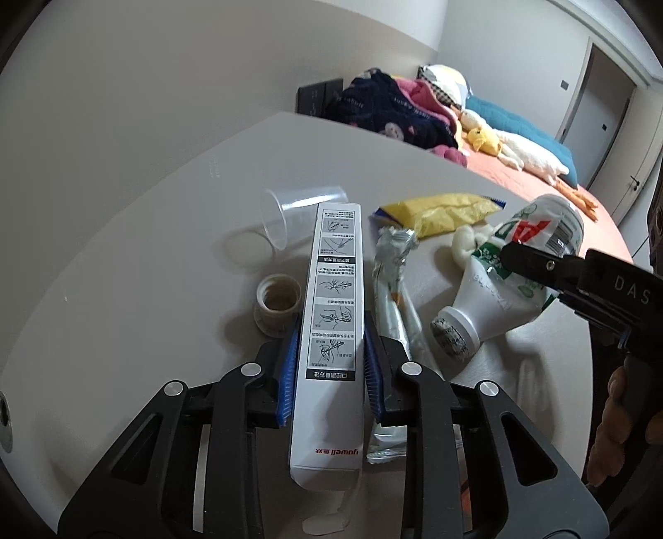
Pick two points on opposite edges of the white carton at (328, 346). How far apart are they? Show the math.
True span ≈ 2.5 cm
Edge pixels: (300, 345), (362, 348)
Span in the image = √((362 − 300)² + (348 − 345)²) = 62 px
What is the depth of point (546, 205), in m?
0.131
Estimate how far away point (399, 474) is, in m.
0.099
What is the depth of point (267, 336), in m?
0.144
